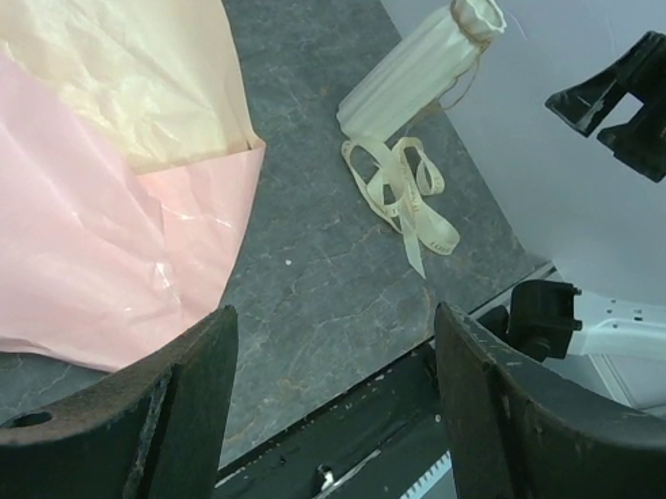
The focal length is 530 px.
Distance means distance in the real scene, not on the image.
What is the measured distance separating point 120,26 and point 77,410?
1.679 feet

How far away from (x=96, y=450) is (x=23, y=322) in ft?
1.247

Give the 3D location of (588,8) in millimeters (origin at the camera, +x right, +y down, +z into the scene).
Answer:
(380, -359, 776)

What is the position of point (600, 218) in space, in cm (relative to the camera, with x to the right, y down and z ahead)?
(43.0, -4.9, 84.4)

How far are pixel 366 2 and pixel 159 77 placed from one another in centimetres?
53.8

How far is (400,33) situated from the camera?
971 millimetres

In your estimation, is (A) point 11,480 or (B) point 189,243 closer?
(A) point 11,480

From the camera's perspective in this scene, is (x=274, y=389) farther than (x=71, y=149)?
Yes

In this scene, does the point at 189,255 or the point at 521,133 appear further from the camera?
the point at 521,133

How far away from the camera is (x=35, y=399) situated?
1.290 feet

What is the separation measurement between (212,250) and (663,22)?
683mm

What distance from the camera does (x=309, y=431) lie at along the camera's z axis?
1.678 ft

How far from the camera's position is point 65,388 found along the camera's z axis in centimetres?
40.7

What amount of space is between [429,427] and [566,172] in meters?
0.499

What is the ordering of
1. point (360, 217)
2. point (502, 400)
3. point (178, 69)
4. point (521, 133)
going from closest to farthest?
point (502, 400) < point (178, 69) < point (360, 217) < point (521, 133)

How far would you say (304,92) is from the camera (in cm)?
72.2

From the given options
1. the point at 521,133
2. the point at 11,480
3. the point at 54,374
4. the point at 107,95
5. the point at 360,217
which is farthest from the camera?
the point at 521,133

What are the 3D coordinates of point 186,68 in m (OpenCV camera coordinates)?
(-0.149, -0.185, 0.541)

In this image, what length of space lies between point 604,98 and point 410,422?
15.01 inches

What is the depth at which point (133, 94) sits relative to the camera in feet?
1.686

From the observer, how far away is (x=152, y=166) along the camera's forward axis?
531mm

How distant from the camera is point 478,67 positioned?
0.913 m

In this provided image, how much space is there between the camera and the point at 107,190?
439mm
